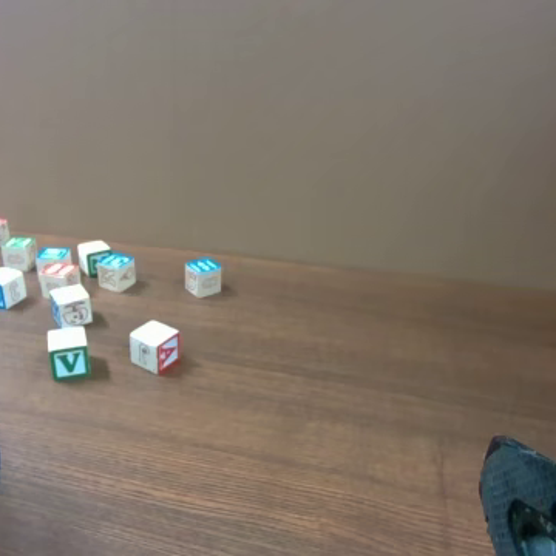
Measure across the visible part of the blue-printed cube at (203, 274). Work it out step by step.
True span ~ 4.1 cm
Edges: (203, 258), (203, 297)
Span in the image = 297 - 258 = 39 px
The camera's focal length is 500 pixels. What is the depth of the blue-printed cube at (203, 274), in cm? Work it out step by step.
Depth = focal length * true span / span in the image = 500 * 4.1 / 39 = 52.6 cm
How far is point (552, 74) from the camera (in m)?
0.481
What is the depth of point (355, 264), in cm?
60.8
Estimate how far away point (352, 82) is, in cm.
52.0
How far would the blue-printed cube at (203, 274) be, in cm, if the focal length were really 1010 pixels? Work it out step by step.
Depth = focal length * true span / span in the image = 1010 * 4.1 / 39 = 106.2 cm
